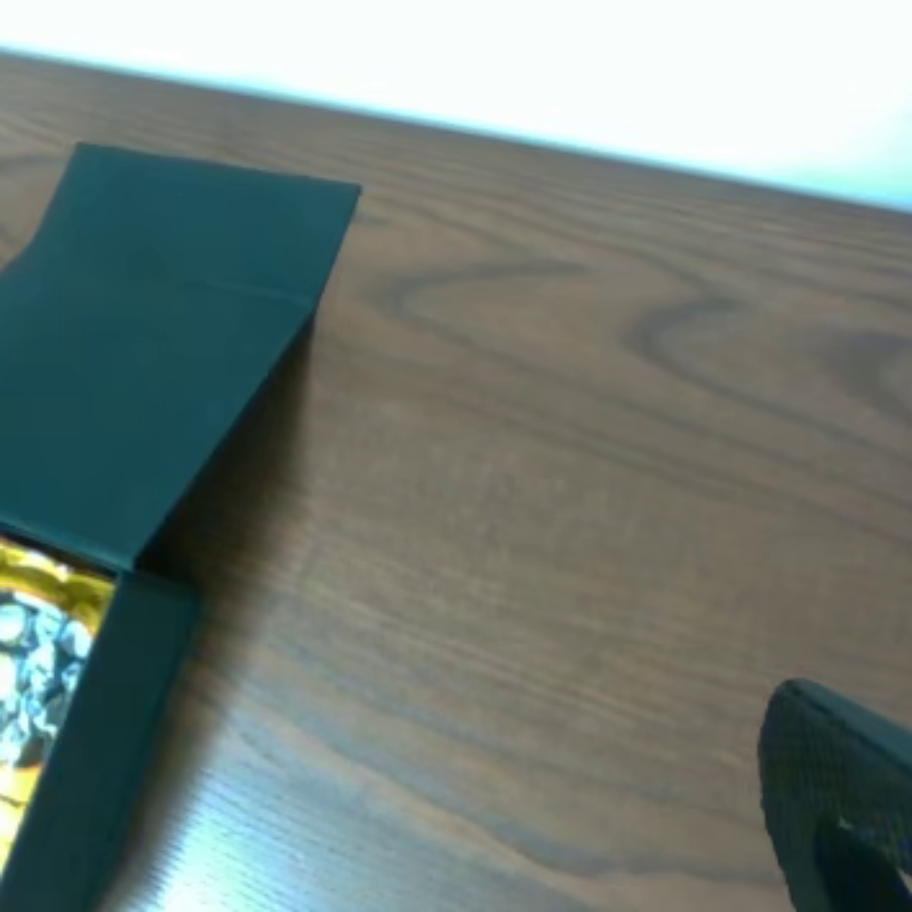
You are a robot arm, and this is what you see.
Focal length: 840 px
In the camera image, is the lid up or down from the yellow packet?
Up

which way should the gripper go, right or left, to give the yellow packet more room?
Right

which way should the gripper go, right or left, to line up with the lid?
Left

